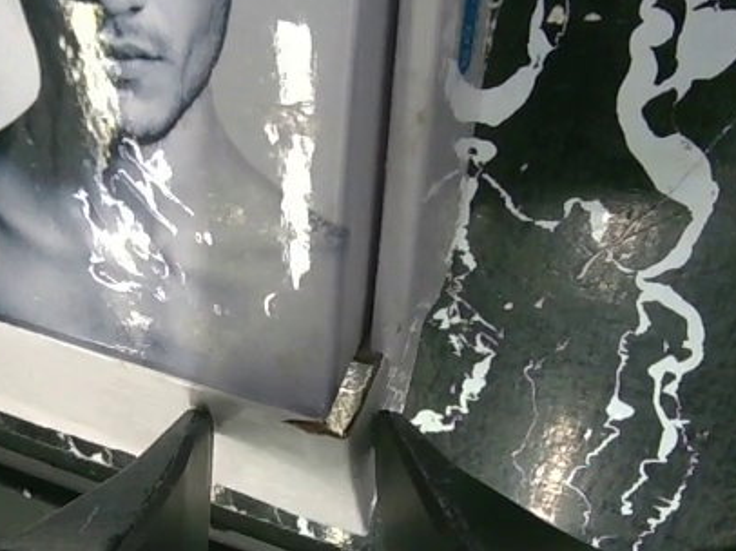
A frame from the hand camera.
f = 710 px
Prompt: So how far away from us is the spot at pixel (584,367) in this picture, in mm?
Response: roughly 198 millimetres

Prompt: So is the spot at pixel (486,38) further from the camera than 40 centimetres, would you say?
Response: no

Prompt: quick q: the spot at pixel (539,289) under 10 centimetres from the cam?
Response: no

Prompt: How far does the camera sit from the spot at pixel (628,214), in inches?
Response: roughly 6.9 inches

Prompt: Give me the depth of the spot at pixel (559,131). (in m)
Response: roughly 0.170 metres

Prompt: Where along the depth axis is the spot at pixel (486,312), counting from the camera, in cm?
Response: roughly 20.0 centimetres

